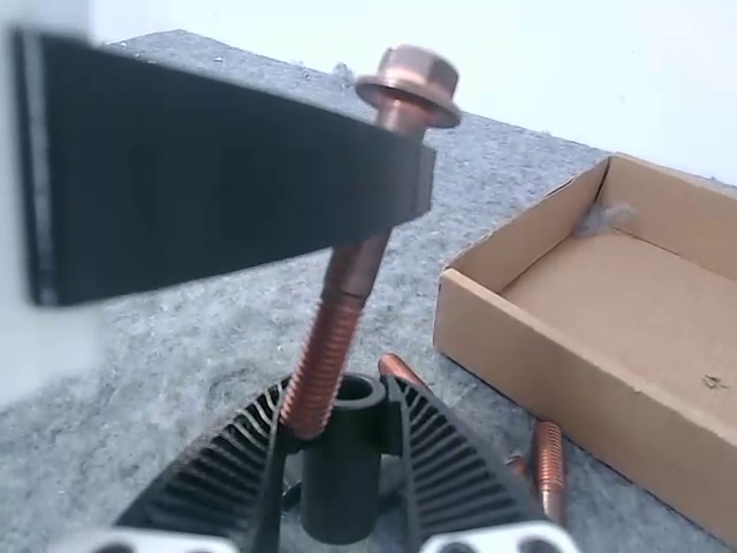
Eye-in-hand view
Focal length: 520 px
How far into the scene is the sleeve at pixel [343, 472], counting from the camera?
12.0 cm
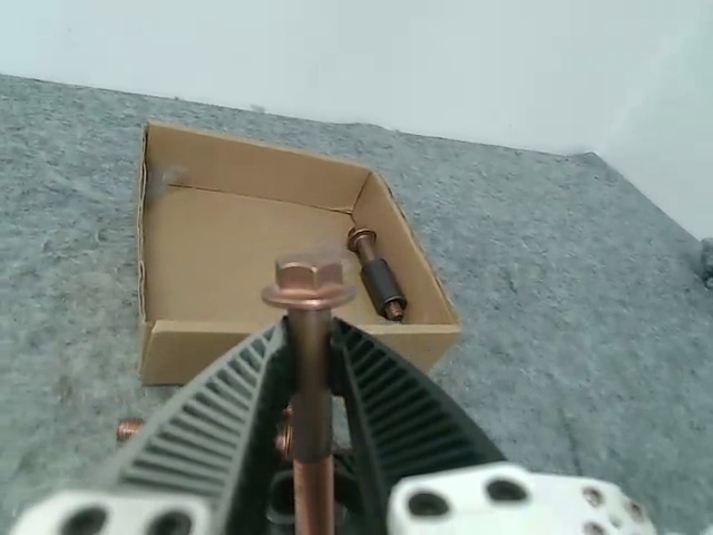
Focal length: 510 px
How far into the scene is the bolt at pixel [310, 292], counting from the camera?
12.9 cm
